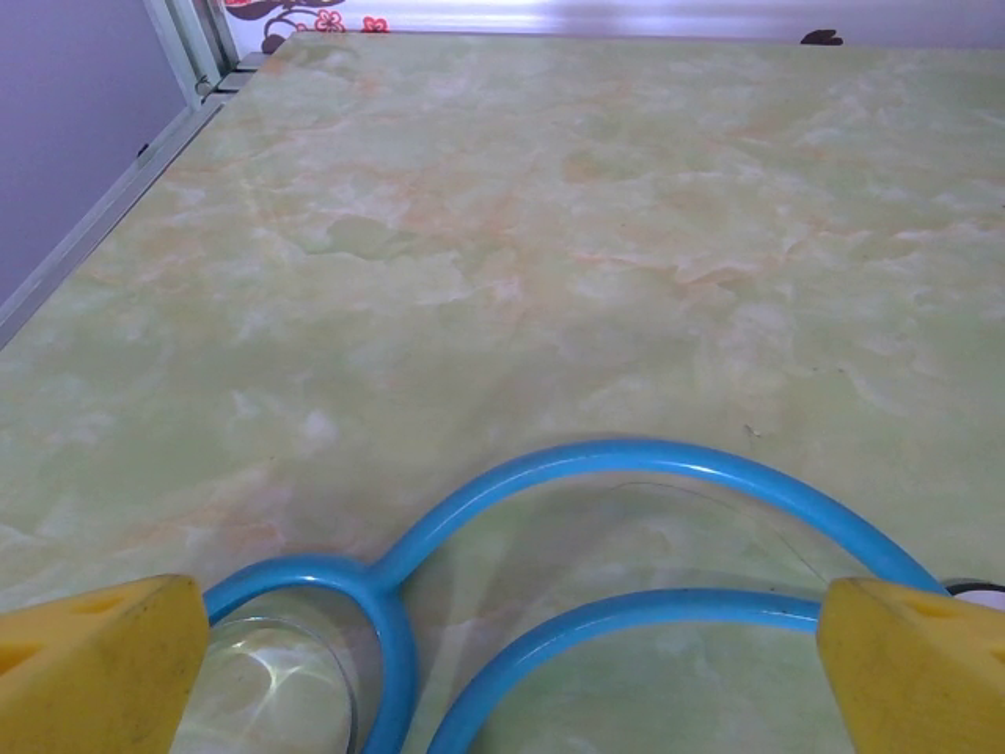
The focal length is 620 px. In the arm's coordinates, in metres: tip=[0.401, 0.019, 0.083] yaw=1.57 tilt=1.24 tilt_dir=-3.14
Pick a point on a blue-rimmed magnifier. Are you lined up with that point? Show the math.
Blue-rimmed magnifier: at (628, 464)
Going straight down, the gripper lands at: (517, 689)
Error right in the picture ≈ 0.032 m
Error up in the picture ≈ 0.057 m
Picture right, in the arm's axes = (cos(yaw), sin(yaw)) = (cos(1.57), sin(1.57)) = (0.001, 1.000)
Picture up, in the arm's axes = (-sin(yaw), cos(yaw)) = (-1.000, 0.001)
Move = error right * picture right + error up * picture up = 0.032 * (0.001, 1.000) + 0.057 * (-1.000, 0.001) = (-0.057, 0.032) m
Goal = tip + move = (0.401, 0.019) + (-0.057, 0.032) = (0.344, 0.051) m
Distance to move = sqrt((-0.057)^2 + 0.032^2) = 0.065 m
Lined up (within 0.02 m)? 0.065 >= 0.02, so no
